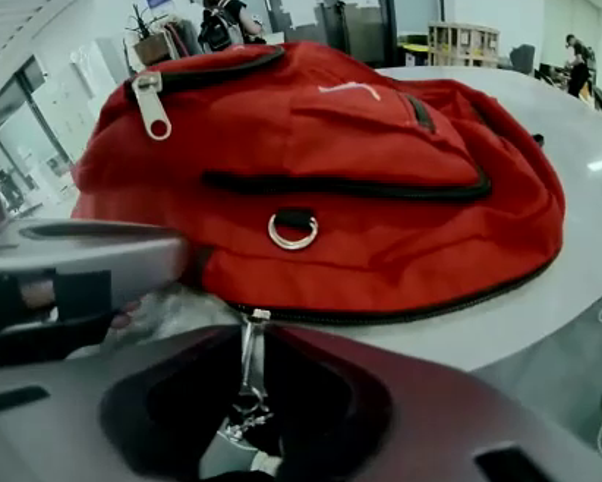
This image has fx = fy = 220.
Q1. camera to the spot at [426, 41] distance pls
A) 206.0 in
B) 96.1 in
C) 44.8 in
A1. B)

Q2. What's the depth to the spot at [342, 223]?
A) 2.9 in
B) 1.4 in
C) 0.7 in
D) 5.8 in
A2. D)

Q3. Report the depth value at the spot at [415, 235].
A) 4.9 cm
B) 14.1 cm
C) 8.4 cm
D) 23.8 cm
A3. B)

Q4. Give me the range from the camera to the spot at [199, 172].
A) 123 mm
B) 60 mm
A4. A)

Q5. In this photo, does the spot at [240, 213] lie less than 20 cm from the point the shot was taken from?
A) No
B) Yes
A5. B)

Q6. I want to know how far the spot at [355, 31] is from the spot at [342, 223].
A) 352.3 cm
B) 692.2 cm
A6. A)

